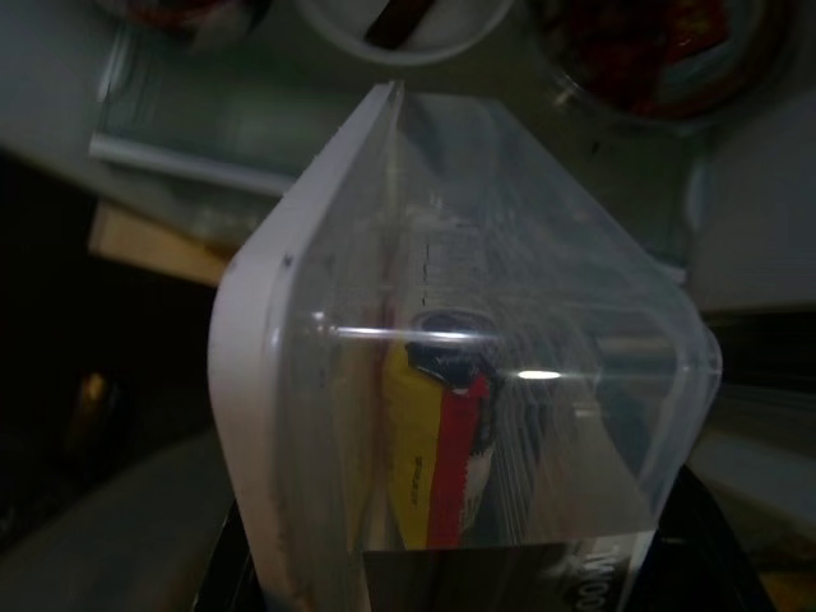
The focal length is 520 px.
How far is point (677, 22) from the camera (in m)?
0.325
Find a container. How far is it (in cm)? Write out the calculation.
Position in the image: (460, 370)
Opposite edges: (210, 348), (715, 345)
Apparent size = √((715 - 210)² + (348 - 345)²) = 505 px
Real size ≈ 6.0 cm
Distance = focal length × real size / apparent size = 520 × 6.0 / 505 = 6.2 cm
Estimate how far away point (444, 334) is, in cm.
6.3
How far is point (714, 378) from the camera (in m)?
0.063
